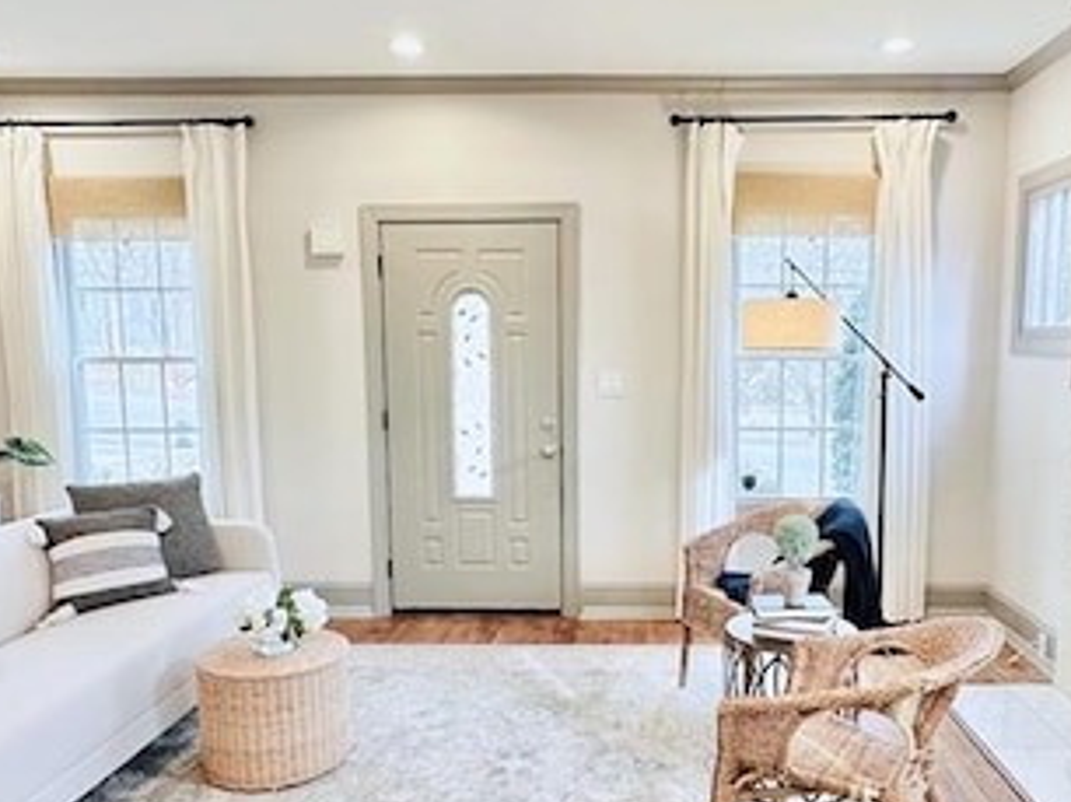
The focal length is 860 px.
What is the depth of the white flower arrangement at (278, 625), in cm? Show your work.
Opposite edges: (248, 646), (324, 599)
Physical size ≈ 29.0 cm
Size in the image = √((324 - 248)² + (646 - 599)²) = 89 px
Distance from the camera = focal length × physical size / size in the image = 860 × 29.0 / 89 = 280.2 cm
